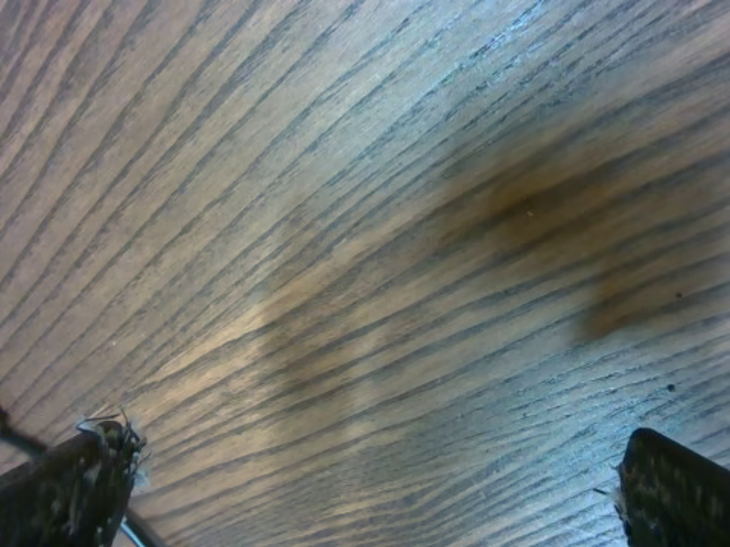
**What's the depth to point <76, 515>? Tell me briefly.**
Measured from the camera, point <76, 515> is 81 mm away.

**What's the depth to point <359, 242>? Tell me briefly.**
Measured from the camera, point <359, 242> is 131 mm away.

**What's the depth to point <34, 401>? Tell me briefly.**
Measured from the camera, point <34, 401> is 188 mm away.

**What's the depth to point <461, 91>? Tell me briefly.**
Measured from the camera, point <461, 91> is 113 mm away.

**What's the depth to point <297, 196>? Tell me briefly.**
Measured from the camera, point <297, 196> is 133 mm away.

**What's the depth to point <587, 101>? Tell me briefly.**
Measured from the camera, point <587, 101> is 105 mm away.

